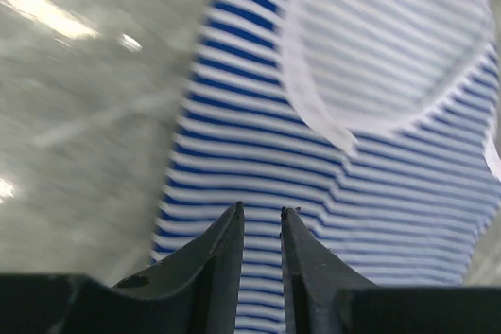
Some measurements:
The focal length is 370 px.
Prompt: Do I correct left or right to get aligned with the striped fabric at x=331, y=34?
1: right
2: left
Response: 1: right

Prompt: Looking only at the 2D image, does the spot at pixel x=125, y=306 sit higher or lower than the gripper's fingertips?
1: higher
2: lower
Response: 2: lower

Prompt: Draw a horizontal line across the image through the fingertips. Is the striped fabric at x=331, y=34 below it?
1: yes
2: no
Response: 2: no

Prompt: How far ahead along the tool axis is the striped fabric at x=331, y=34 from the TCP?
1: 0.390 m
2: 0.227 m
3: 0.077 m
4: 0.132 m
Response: 4: 0.132 m

